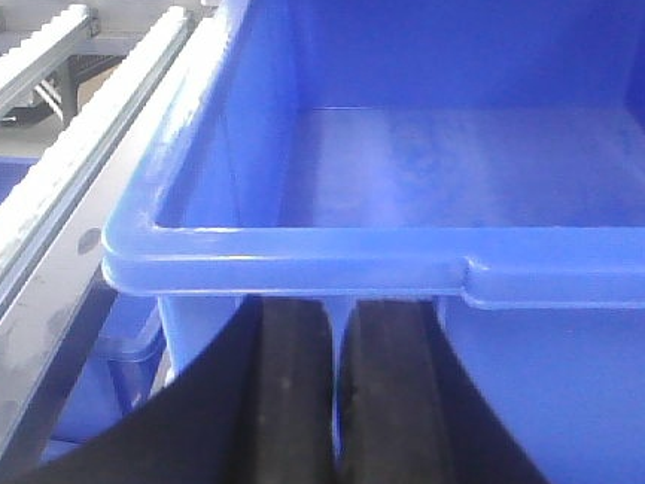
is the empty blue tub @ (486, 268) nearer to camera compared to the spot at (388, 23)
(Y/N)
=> Y
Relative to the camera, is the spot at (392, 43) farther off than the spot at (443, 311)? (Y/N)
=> Y
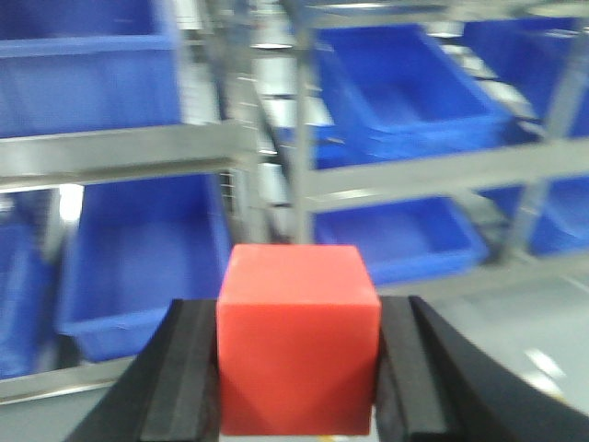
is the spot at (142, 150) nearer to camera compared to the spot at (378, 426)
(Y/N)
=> N
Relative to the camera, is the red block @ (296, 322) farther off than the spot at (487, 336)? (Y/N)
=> N
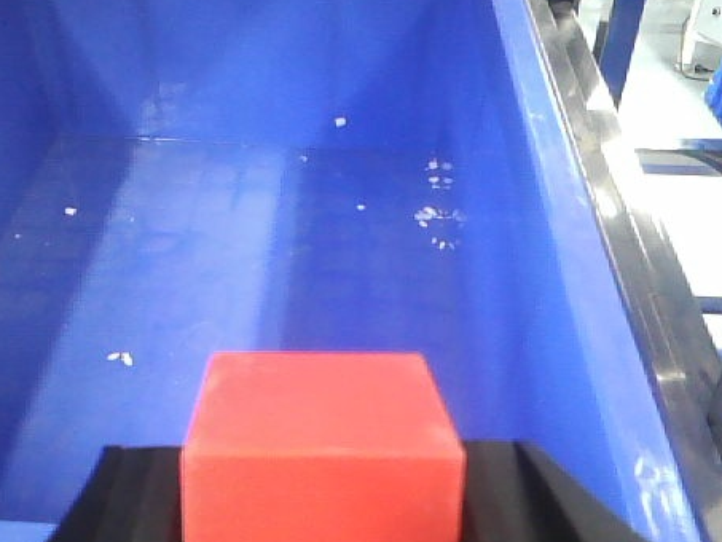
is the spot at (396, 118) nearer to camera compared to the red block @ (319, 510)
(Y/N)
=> N
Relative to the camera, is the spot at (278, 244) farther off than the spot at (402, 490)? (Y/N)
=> Y
